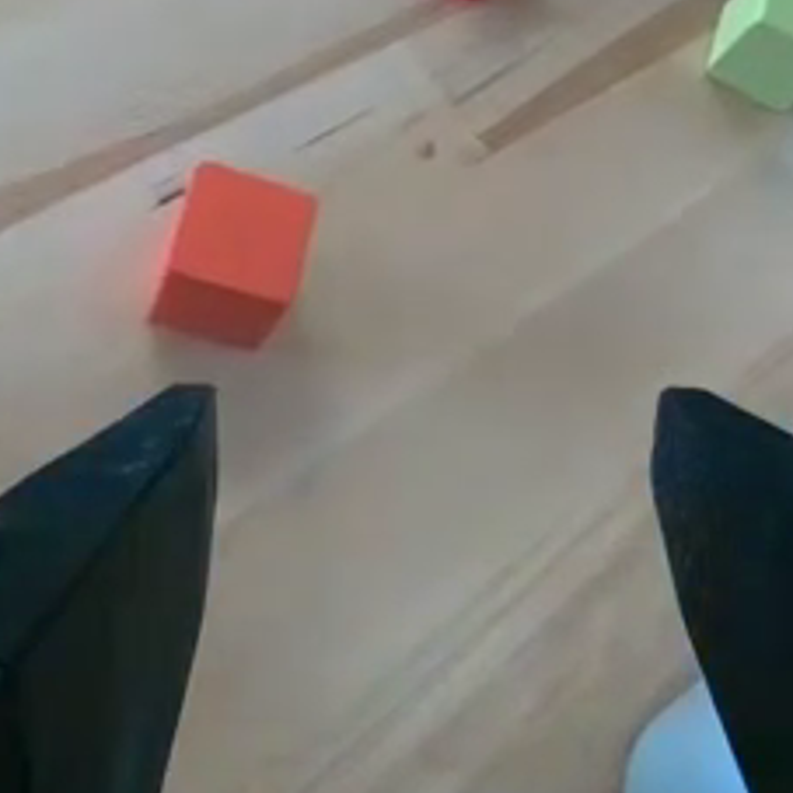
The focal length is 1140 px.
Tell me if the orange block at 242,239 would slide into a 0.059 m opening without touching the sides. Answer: Yes.
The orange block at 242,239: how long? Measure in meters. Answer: It's about 0.041 m long.
